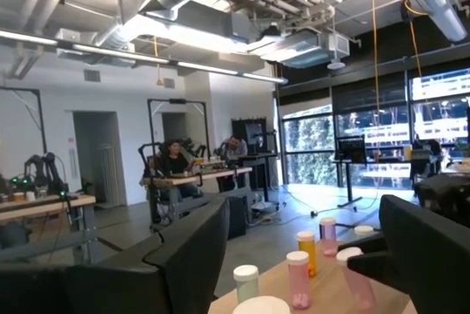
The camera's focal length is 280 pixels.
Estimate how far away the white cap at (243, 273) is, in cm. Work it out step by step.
Real size ≈ 2.7 cm
Endpoints: (233, 273), (258, 273)
Apparent size = 258 - 233 = 25 px
Depth = focal length * real size / apparent size = 280 * 2.7 / 25 = 30.2 cm
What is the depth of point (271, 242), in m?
3.154
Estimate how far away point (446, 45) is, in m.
3.878
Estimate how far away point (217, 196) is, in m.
3.464
